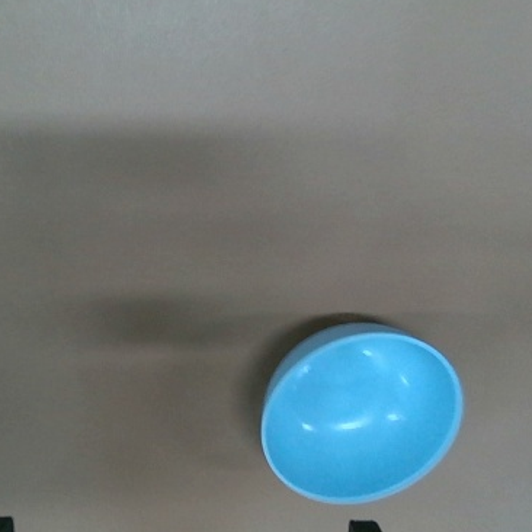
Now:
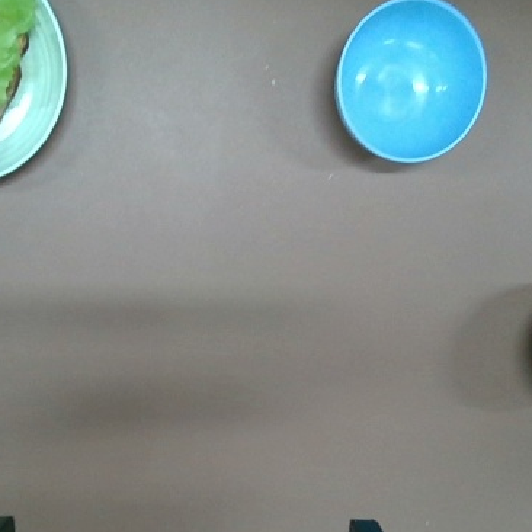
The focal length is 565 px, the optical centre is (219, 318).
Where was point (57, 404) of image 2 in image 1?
[147, 335]
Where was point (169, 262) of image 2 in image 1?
[324, 119]
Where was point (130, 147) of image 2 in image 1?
out of view
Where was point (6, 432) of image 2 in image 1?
[76, 372]
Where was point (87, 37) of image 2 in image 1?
out of view
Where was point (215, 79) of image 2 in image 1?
out of view
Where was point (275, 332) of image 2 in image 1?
[469, 229]
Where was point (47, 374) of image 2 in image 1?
[133, 293]
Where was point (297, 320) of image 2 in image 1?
[503, 212]
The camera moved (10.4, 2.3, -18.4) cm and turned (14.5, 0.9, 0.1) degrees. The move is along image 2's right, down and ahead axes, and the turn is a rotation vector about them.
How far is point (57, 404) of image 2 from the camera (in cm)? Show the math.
Same point in image 1: (147, 335)
Lens distortion: small
With the camera's turn undone = (147, 335) rotated by (-14.5, -0.9, -0.1) degrees = (135, 483)
Shift in y = 483 - 404 = 79 px
Pixels from centre = 483 - 318 = 165 px
Depth = (focal length * move down - pixels from centre * move ahead) / shift = (565 * 2.3 - 165 * (-18.4)) / 79 = (1299.5 - (-3036)) / 79 = 4335.5 / 79 = 54.9 cm
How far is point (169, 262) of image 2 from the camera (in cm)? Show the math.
Same point in image 1: (324, 119)
Lens distortion: small
With the camera's turn undone = (324, 119) rotated by (-14.5, -0.9, -0.1) degrees = (309, 270)
Shift in x = 309 - 169 = 140 px
Pixels from centre = 309 - 219 = 90 px
Depth = (focal length * move right - pixels from centre * move ahead) / shift = (565 * 10.4 - 90 * (-18.4)) / 140 = (5876 - (-1656)) / 140 = 7532 / 140 = 53.8 cm
